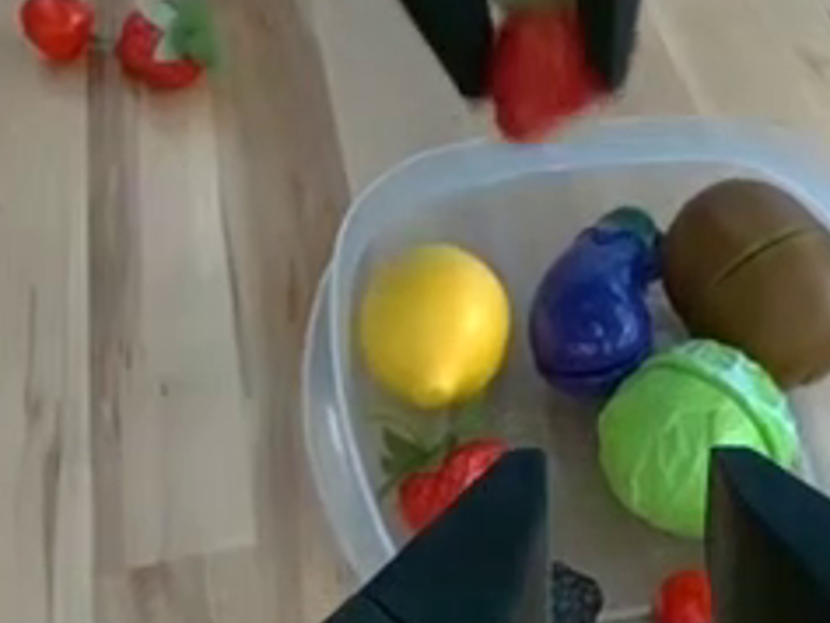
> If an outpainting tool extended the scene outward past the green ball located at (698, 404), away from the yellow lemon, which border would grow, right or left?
right
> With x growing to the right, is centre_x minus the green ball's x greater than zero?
no
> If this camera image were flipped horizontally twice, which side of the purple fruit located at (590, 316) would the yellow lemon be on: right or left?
left
